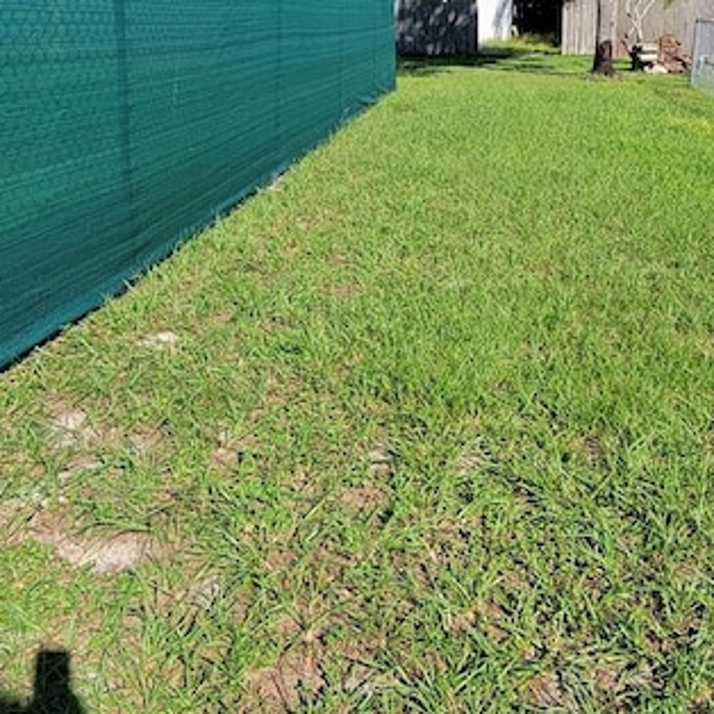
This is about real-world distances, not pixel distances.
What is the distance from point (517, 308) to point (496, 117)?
706 centimetres

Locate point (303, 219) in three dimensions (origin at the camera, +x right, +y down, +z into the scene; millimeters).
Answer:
(-329, -884, 5658)

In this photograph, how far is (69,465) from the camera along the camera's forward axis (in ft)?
9.51

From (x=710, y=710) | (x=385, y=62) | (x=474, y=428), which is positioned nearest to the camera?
(x=710, y=710)

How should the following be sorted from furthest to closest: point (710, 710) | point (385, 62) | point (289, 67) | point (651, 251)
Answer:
point (385, 62)
point (289, 67)
point (651, 251)
point (710, 710)

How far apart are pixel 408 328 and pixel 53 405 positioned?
1.32 metres

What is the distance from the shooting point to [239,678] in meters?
2.00

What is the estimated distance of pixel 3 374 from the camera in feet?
11.6

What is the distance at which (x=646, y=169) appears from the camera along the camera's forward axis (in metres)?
6.93

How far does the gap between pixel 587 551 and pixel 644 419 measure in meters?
0.70

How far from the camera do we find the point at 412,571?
227 cm

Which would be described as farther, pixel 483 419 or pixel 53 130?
pixel 53 130

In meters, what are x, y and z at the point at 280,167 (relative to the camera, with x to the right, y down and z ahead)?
(-0.61, -1.57, 7.26)

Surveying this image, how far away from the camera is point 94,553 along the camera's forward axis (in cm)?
247

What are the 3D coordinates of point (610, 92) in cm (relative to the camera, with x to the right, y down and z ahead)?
(412, -432, 1361)

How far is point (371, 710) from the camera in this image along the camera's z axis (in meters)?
1.89

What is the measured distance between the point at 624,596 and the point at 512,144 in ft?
21.9

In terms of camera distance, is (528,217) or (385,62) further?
(385,62)

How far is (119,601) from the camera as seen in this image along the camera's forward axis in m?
2.27

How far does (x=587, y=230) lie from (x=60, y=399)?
3.07m

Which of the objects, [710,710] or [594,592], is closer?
[710,710]

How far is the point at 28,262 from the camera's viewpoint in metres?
3.54

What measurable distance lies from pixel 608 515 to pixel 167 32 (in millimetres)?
3586
